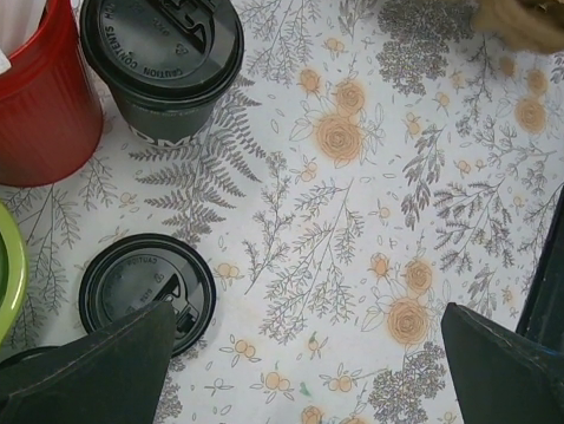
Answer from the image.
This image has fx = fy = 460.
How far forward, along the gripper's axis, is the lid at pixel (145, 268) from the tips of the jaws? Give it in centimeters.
12.9 cm
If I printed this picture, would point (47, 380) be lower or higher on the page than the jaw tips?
lower
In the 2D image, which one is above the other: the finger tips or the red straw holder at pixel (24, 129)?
the red straw holder at pixel (24, 129)
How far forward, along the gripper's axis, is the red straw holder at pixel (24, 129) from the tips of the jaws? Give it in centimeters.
12.8 cm
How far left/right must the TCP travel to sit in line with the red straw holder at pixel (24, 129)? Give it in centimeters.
left by 15.5 cm
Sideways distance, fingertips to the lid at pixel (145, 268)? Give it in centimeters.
left by 12.3 cm
